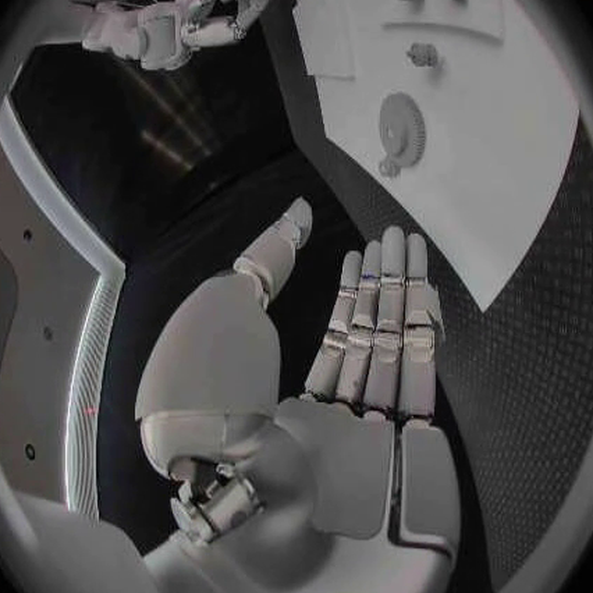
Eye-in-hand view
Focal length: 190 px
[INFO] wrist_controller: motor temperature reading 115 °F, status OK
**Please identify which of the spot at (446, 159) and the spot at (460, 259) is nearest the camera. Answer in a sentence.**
The spot at (446, 159) is in front.

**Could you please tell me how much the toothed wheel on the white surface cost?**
Can't tell from the photo.

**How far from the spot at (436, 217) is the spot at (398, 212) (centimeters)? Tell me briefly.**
approx 8 cm

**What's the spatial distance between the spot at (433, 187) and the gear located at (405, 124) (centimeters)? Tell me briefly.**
About 5 cm.

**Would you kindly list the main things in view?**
Robot hands, gears, a white surface, a light strip

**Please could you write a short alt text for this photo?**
A robotic hand reaches out beside a white surface holding gear-like parts.

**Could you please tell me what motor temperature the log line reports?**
115 °F

